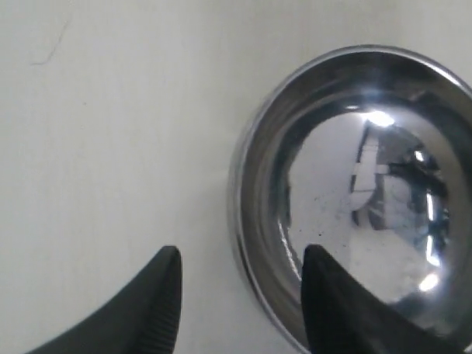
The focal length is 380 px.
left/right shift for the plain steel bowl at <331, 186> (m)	right: 0.049
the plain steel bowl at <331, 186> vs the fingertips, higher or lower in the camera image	higher
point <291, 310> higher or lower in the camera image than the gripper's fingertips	lower
